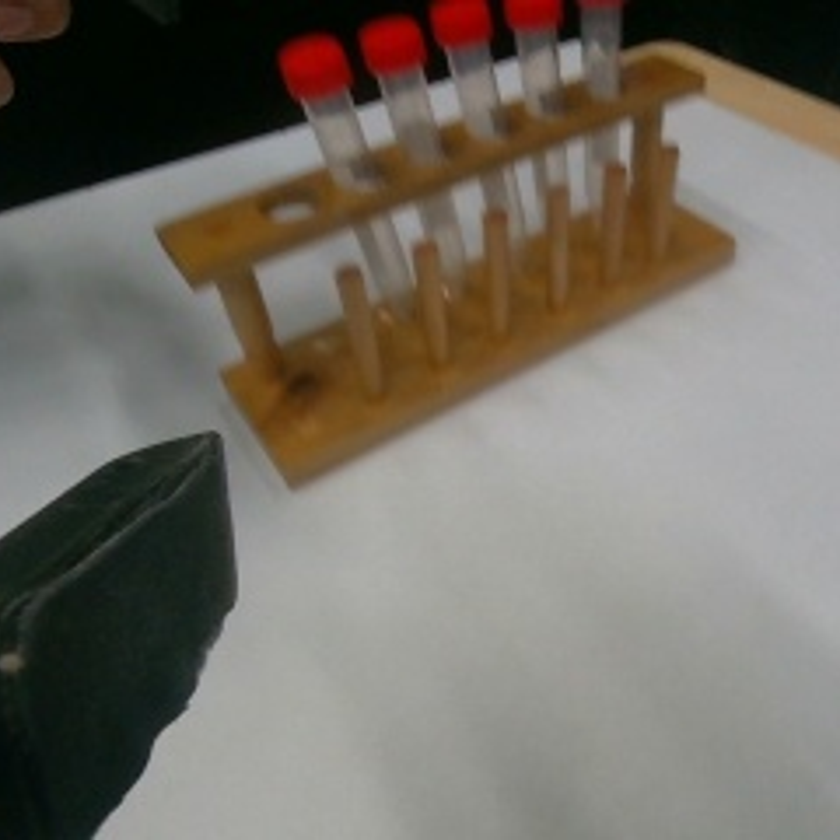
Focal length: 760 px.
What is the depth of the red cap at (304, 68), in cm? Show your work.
Real size ≈ 2.1 cm
Edge pixels: (282, 76), (345, 55)
Size in the image = √((345 − 282)² + (76 − 55)²) = 66 px
Depth = focal length × real size ÷ size in the image = 760 × 2.1 ÷ 66 = 24.2 cm
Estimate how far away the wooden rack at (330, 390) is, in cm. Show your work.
Real size ≈ 19.7 cm
Edge pixels: (241, 350), (678, 152)
Size in the image = √((678 − 241)² + (350 − 152)²) = 480 px
Depth = focal length × real size ÷ size in the image = 760 × 19.7 ÷ 480 = 31.2 cm
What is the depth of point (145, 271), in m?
0.402
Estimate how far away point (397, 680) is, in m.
0.235
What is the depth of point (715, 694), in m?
0.229
